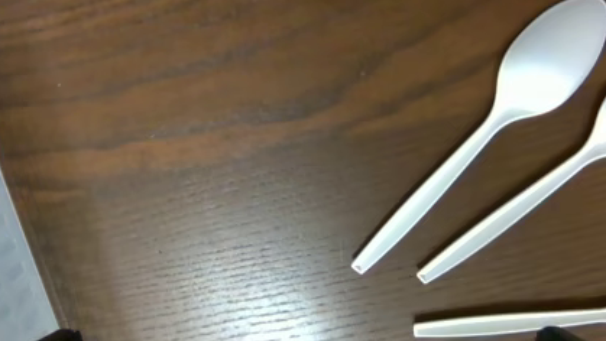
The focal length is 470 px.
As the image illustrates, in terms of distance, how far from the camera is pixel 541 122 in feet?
0.732

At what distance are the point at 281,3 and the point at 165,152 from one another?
0.300 ft

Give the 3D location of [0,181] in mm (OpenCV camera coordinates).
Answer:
(-156, 6, 240)

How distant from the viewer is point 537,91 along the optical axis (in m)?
0.216

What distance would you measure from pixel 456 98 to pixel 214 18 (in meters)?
0.119

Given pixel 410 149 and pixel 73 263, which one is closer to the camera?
pixel 410 149

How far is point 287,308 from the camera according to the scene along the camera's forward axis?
0.252 m

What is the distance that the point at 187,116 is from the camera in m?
0.232

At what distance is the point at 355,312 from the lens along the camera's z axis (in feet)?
0.820

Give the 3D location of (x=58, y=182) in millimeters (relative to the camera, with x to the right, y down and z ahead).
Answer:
(-128, 7, 244)

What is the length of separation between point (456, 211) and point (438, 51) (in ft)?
0.257

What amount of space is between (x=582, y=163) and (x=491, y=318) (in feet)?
0.297

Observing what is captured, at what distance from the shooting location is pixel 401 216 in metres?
0.235

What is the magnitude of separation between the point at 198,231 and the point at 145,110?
67 mm

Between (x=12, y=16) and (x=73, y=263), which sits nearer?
(x=12, y=16)

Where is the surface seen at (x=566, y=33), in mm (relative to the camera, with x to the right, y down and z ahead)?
(117, -61, 212)

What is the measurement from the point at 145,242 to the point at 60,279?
0.184 feet

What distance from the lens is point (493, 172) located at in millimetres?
229

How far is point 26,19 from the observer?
8.93 inches

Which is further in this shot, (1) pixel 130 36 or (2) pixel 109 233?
(2) pixel 109 233

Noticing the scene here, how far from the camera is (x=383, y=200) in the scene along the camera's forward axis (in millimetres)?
236
